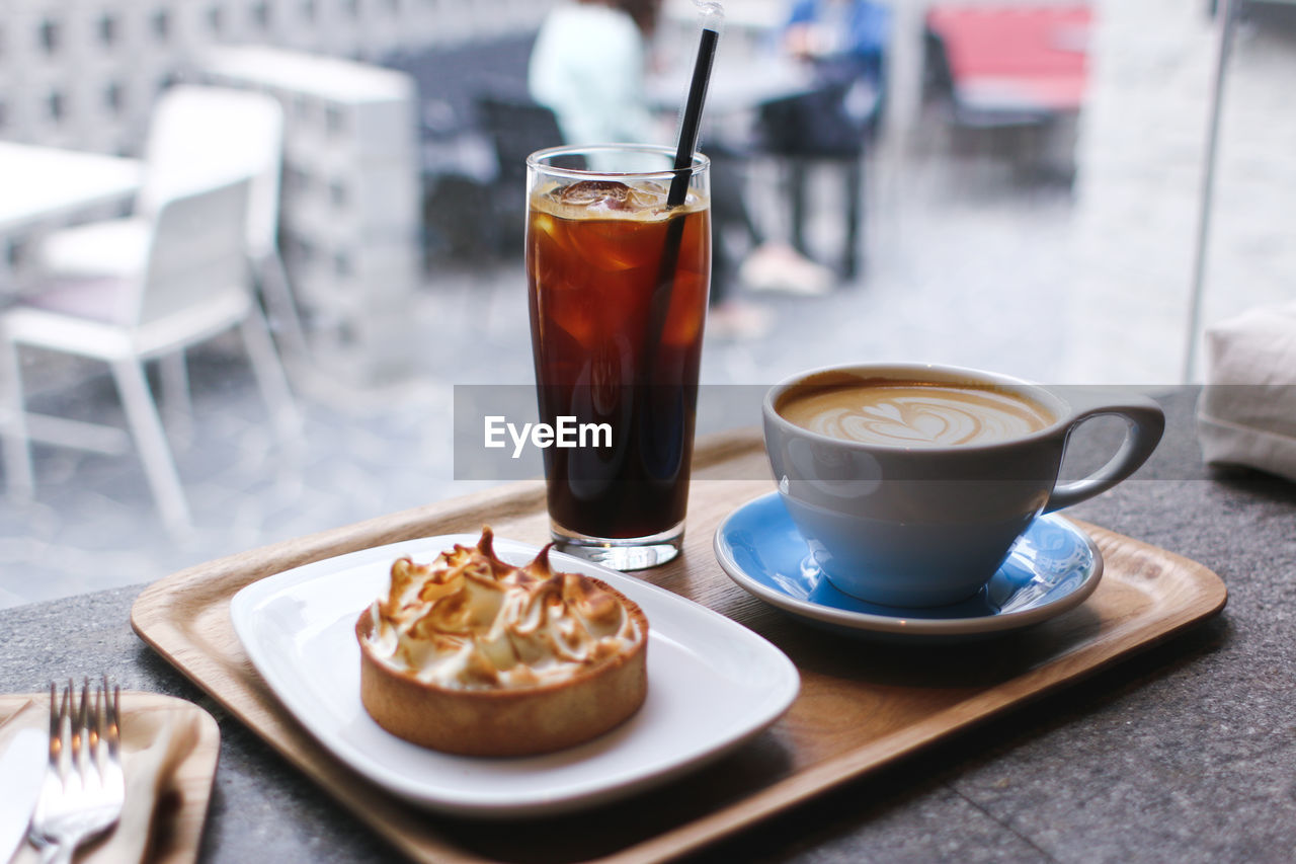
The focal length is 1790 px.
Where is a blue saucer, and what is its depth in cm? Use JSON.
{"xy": [986, 613], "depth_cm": 63.3}
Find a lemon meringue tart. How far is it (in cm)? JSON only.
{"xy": [500, 655], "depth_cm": 55.2}
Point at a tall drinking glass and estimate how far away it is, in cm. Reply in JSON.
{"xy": [616, 342], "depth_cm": 67.3}
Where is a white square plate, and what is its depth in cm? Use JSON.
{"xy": [602, 768], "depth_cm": 53.8}
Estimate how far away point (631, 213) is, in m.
0.664
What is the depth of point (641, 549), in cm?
70.1
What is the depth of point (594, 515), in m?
0.699
